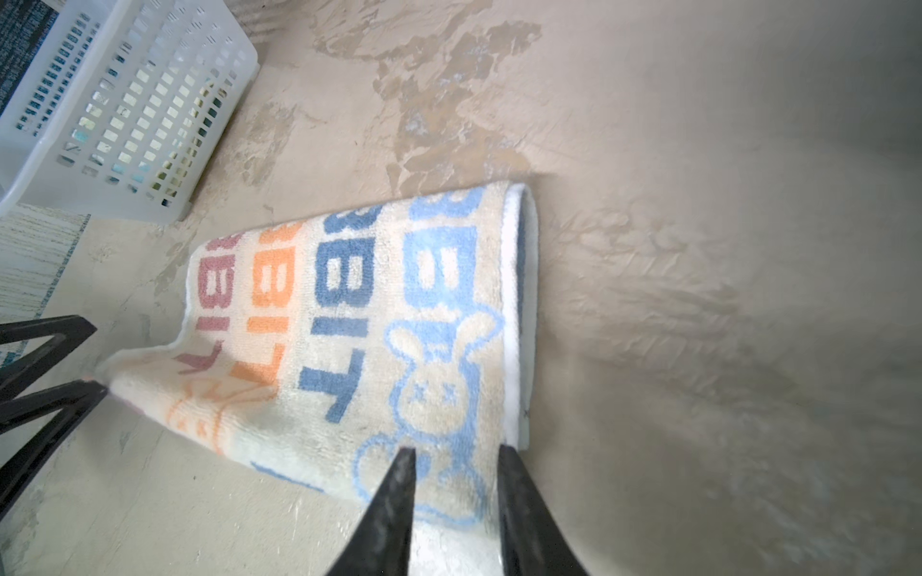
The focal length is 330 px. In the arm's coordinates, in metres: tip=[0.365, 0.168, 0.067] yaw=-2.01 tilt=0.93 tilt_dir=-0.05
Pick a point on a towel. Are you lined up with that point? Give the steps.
Towel: pixel (353, 344)
Spot straight below the gripper: (489, 457)
Gap right in the picture ~ -0.072 m
Gap up in the picture ~ 0.045 m
Picture right, in the arm's axes = (cos(yaw), sin(yaw)) = (cos(-2.01), sin(-2.01)) = (-0.425, -0.905)
Picture up, in the arm's axes = (-sin(yaw), cos(yaw)) = (0.905, -0.425)
Move = gap right * picture right + gap up * picture up = -0.072 * (-0.425, -0.905) + 0.045 * (0.905, -0.425) = (0.071, 0.046) m
Goal = tip + move = (0.365, 0.168) + (0.071, 0.046) = (0.436, 0.214) m
Distance to move = sqrt(0.071**2 + 0.046**2) = 0.085 m
Lined up (within 0.02 m)? 0.085 >= 0.02, so no
